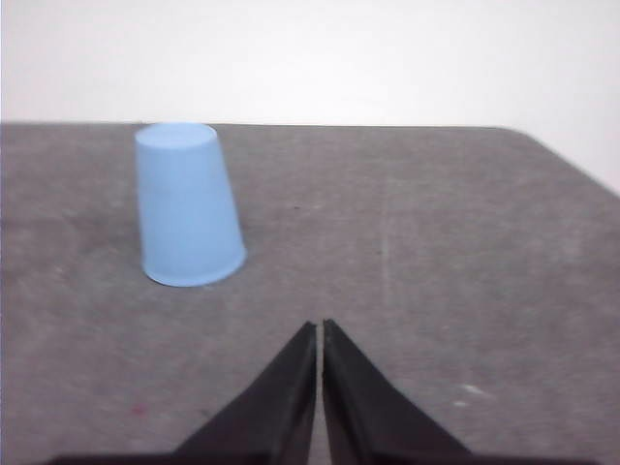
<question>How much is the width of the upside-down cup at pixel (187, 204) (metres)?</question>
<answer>It's about 0.070 m across.</answer>
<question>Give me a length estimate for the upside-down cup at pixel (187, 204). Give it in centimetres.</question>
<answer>Looks like 12.4 cm.</answer>
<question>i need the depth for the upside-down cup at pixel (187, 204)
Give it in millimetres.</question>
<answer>Estimated at 318 mm.</answer>
